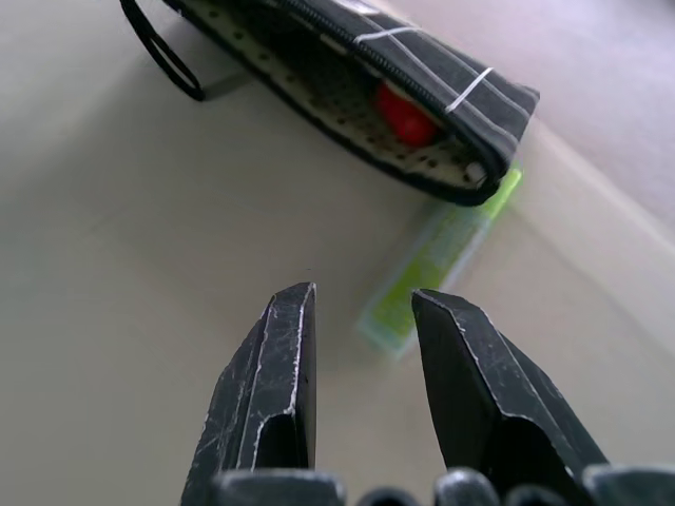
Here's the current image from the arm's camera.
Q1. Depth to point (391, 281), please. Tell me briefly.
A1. Roughly 191 millimetres.

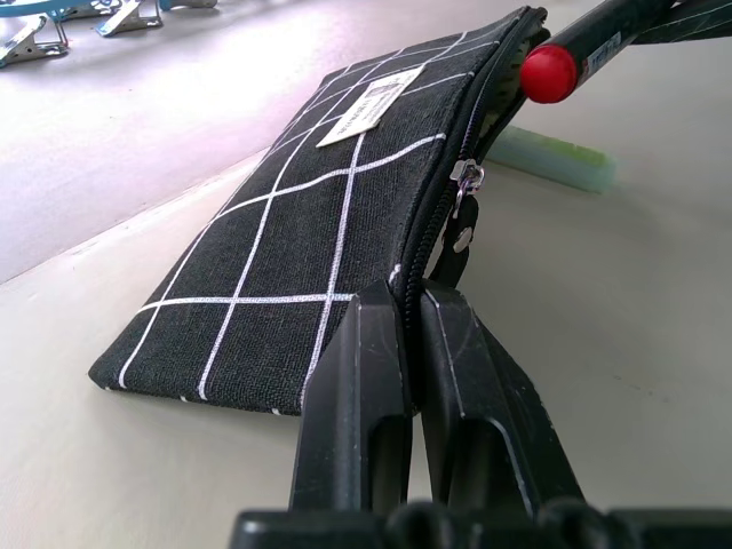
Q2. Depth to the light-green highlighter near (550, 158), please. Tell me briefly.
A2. Roughly 251 millimetres.

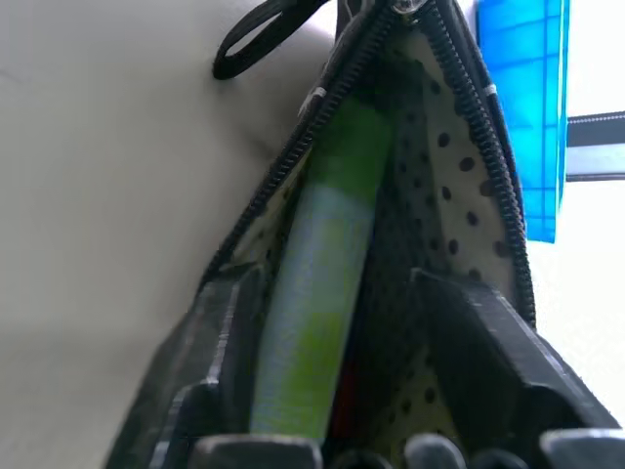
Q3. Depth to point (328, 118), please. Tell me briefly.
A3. Roughly 88 millimetres.

